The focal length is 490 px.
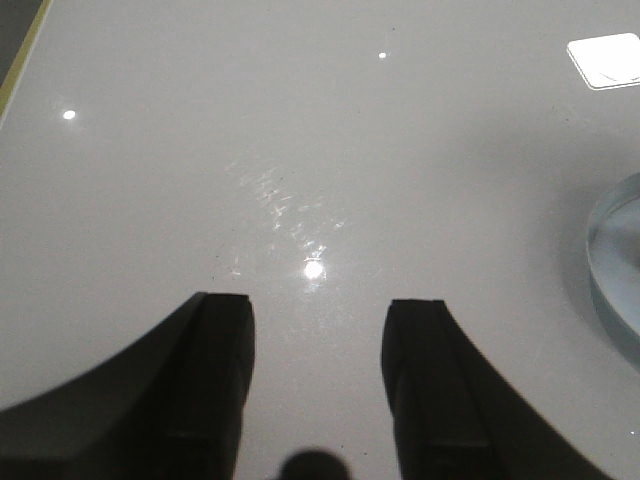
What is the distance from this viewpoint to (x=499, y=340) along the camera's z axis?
13.92 inches

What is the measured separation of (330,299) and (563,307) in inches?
6.77

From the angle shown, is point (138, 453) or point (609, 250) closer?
point (138, 453)

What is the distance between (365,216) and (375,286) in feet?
0.229

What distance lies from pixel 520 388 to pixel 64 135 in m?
0.509

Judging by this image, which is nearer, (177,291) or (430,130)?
(177,291)

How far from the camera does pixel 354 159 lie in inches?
18.59

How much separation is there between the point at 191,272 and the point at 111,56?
359 millimetres

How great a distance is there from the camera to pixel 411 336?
0.322 feet

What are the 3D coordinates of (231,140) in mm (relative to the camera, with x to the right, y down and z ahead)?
(-93, -80, 508)

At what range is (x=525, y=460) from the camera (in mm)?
66

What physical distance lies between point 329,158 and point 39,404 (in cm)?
41.8

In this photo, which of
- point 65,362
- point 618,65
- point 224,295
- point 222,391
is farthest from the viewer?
point 618,65

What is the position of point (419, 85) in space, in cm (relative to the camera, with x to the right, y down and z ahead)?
(10.5, -14.1, 52.3)

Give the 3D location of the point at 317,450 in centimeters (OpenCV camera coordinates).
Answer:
(-0.2, 15.3, 32.5)

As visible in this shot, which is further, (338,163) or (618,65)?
(618,65)

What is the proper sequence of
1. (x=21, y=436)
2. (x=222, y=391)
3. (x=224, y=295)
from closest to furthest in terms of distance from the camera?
1. (x=21, y=436)
2. (x=222, y=391)
3. (x=224, y=295)

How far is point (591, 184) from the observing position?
16.66 inches

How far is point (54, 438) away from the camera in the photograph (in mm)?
62

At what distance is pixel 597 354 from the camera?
34.0cm

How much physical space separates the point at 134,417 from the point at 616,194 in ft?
1.405

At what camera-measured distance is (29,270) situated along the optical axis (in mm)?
440

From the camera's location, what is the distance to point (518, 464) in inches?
2.58
